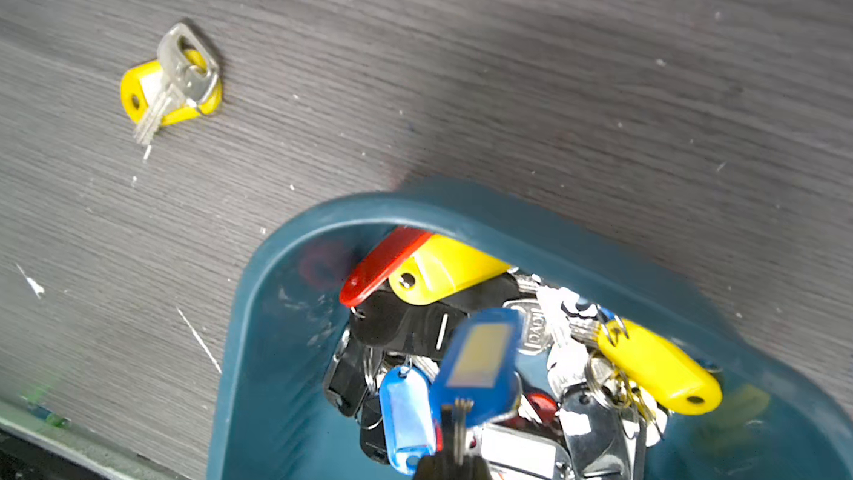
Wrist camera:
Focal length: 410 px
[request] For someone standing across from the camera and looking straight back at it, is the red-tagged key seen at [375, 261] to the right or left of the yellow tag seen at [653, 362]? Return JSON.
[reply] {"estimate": "right"}
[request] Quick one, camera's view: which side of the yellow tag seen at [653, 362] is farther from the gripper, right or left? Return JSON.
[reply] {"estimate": "right"}
